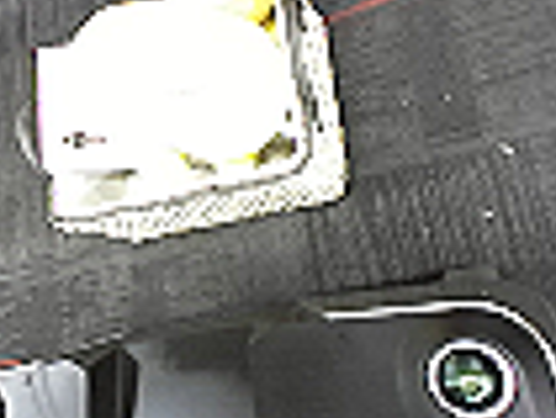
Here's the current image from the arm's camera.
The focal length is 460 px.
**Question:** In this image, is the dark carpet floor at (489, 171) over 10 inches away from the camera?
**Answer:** yes

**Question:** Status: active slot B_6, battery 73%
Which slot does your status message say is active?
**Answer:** Slot B_6

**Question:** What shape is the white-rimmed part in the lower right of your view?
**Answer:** Round

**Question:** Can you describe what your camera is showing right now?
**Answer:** I'm looking down at a dark grey, textured floor, with a pale basket-like container holding bright white and yellow contents towards the upper left. Along the bottom is a dark object with a curved light edge and a round, white-rimmed part at the lower right. The picture is blurry and the white areas are overexposed.

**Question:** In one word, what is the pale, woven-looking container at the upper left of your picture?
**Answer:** Basket

